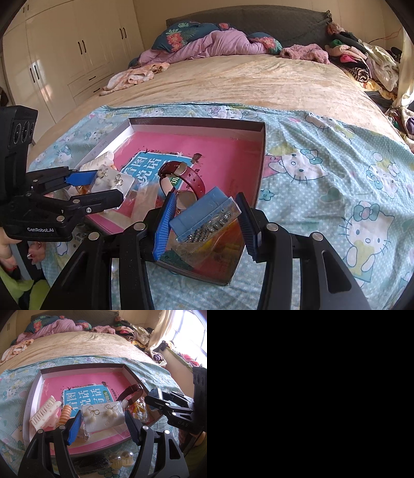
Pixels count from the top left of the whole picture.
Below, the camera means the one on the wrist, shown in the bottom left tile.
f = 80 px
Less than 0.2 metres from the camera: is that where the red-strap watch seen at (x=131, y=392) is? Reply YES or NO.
YES
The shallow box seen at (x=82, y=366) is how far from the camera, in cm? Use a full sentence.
The shallow box seen at (x=82, y=366) lies at roughly 23.9 centimetres from the camera.
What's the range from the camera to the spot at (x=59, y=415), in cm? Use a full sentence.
Seen from the camera, the spot at (x=59, y=415) lies at a depth of 14.6 centimetres.
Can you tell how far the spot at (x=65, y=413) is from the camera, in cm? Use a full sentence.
Measured from the camera, the spot at (x=65, y=413) is 12.2 centimetres away.
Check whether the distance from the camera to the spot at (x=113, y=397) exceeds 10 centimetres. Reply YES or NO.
YES
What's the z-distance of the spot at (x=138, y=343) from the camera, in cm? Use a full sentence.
The estimated depth of the spot at (x=138, y=343) from the camera is 131.4 centimetres.
